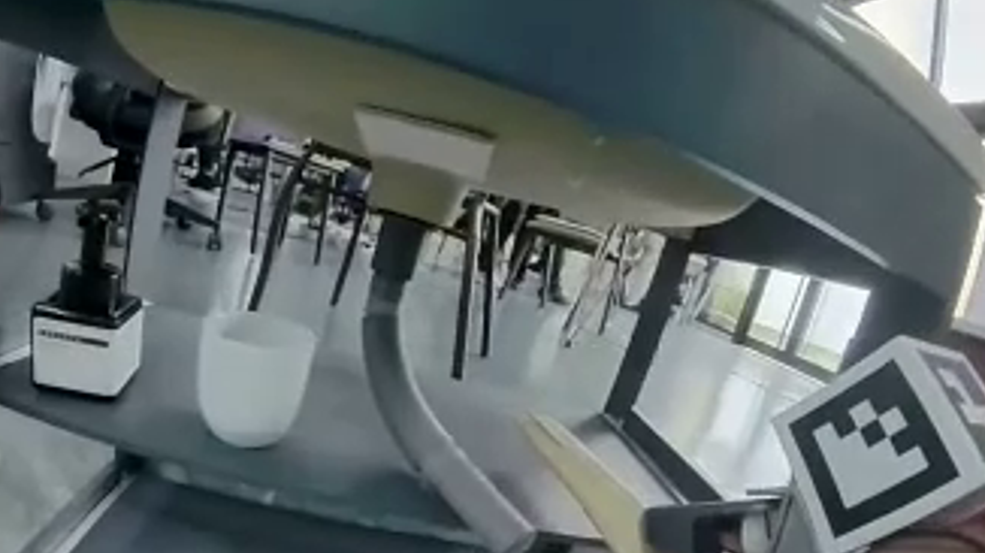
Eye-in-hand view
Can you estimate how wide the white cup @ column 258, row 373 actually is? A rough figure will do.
7 cm
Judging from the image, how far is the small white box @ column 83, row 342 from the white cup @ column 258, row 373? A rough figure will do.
14 cm
